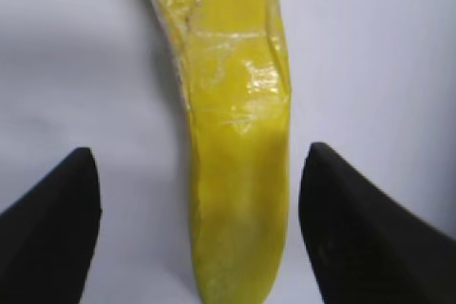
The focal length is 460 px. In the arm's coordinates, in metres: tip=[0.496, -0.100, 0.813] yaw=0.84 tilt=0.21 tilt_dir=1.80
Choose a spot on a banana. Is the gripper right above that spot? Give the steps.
Banana: pixel (229, 68)
Where the gripper would land: (200, 176)
Offset right in the image ≈ 0.007 m
Offset up in the image ≈ 0.031 m
Image right, in the arm's axes = (cos(yaw), sin(yaw)) = (cos(0.84), sin(0.84)) = (0.667, 0.745)
Image up, in the arm's axes = (-sin(yaw), cos(yaw)) = (-0.745, 0.667)
Move = offset right × image right + offset up × image up = 0.007 × (0.667, 0.745) + 0.031 × (-0.745, 0.667) = (-0.018, 0.026) m
Goal = tip + move = (0.496, -0.100) + (-0.018, 0.026) = (0.478, -0.074) m
Length of the move = √((-0.018)² + 0.026²) = 0.032 m
Lined up (within 0.02 m)? 0.032 ≥ 0.02, so no
